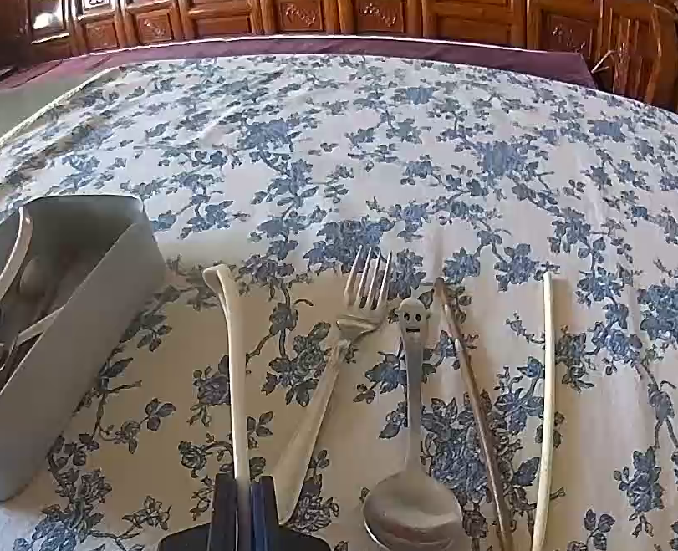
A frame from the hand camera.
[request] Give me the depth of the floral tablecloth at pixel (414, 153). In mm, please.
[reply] Approx. 466 mm.
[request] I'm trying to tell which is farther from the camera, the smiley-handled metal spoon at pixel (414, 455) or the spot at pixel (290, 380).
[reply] The spot at pixel (290, 380).
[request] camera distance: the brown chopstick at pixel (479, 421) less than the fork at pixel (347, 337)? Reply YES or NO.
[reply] YES.
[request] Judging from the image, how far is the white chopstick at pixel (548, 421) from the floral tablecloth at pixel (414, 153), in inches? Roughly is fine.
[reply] Approx. 12 in.
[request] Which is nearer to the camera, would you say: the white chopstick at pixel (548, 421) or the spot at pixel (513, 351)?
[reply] The white chopstick at pixel (548, 421).
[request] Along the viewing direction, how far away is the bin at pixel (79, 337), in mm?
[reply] Approx. 255 mm.
